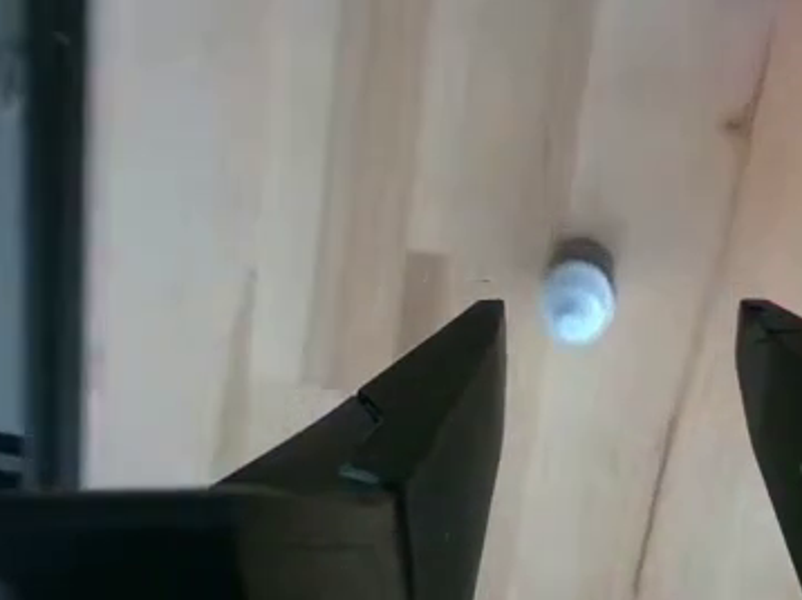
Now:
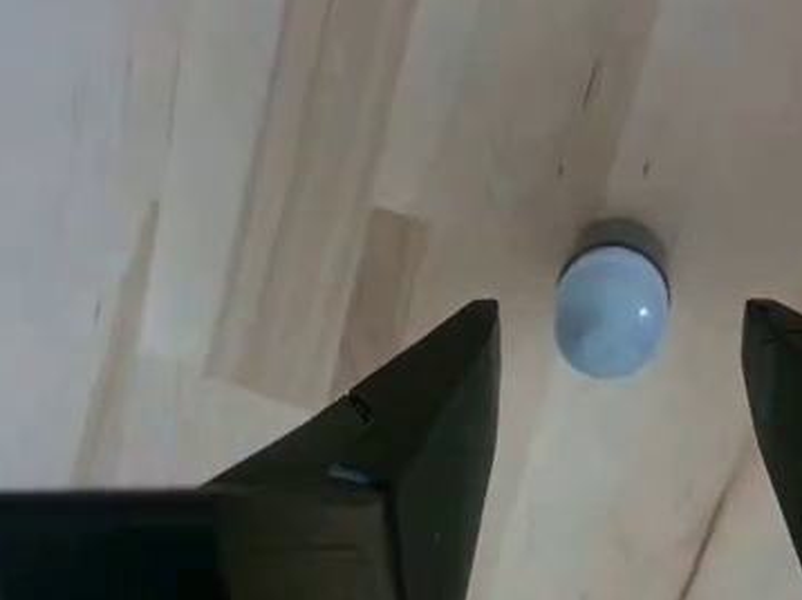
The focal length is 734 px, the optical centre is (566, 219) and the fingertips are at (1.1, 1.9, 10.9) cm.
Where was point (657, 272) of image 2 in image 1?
[604, 274]
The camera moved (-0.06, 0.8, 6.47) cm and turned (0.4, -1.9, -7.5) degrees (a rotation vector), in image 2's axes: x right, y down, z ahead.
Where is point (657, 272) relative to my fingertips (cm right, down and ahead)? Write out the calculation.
Match in image 1: (604, 274)
Lens distortion: small
Corrected for the turn = (604, 274) rotated by (-0.4, 1.9, 7.5) degrees = (621, 285)
Disparity in x = 621 - 657 = -36 px
Pixels from centre = 621 - 566 = 55 px
Depth = (focal length · move right - pixels from centre · move ahead) / disparity = (734 · (-0.06) - 55 · 6.47) / (-36) = (-44.04 - 355.85) / (-36) = -399.89 / (-36) = 11.1 cm
Right of the camera = (x - centre x) · depth / focal length = (657 - 566) · 11.1 / 734 = 1.4 cm
Down from the camera = (y - centre y) · depth / focal length = (272 - 219) · 11.1 / 734 = 0.8 cm
From the fingertips = (right, down, depth) - fingertips = (1.4, 0.8, 11.1) - (1.1, 1.9, 10.9) = (0.3, -1.1, 0.2) cm
Would the fingertips close on that exact spot? maybe
